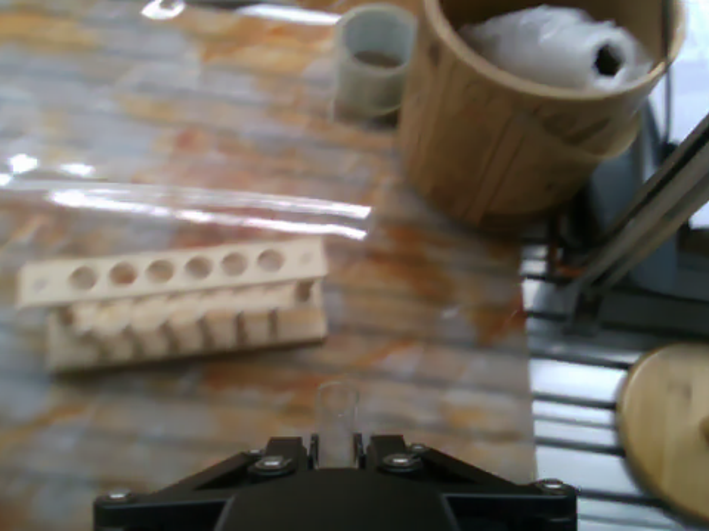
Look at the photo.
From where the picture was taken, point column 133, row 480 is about 0.544 m away.
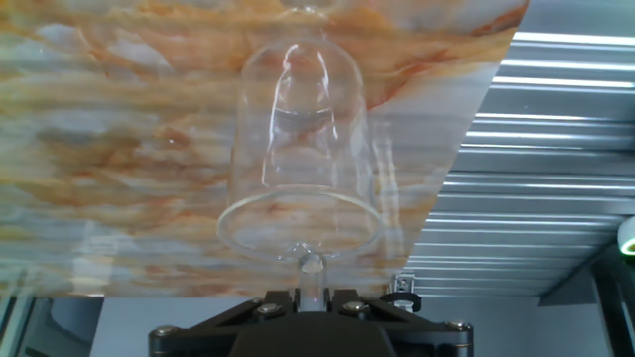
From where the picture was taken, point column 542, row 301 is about 0.753 m away.
